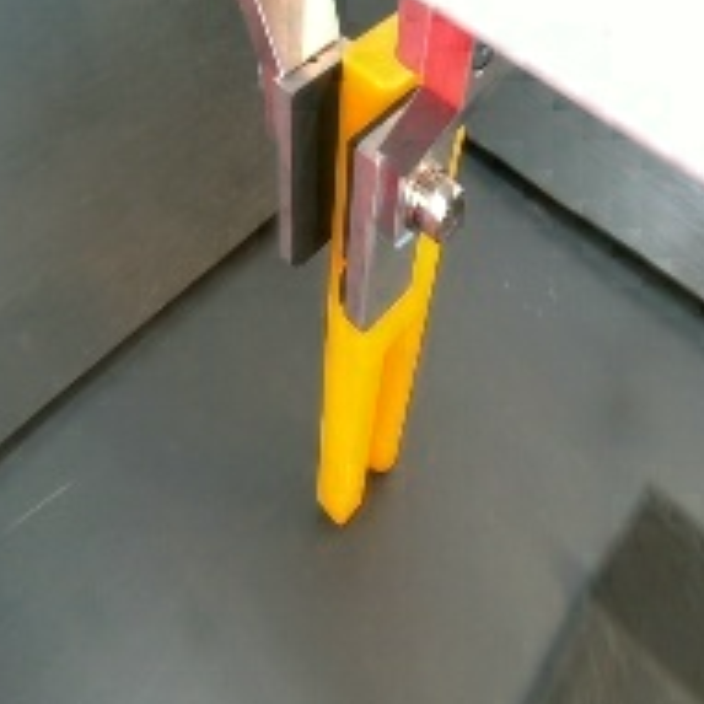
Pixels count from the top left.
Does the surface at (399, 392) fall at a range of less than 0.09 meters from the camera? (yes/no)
no
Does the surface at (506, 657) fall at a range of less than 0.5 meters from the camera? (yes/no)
yes
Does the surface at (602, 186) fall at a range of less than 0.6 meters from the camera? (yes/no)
yes
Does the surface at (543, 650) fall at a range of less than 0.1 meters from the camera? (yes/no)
no
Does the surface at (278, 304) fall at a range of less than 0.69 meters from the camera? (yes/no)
yes
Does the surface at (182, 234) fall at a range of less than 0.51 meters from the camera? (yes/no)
yes
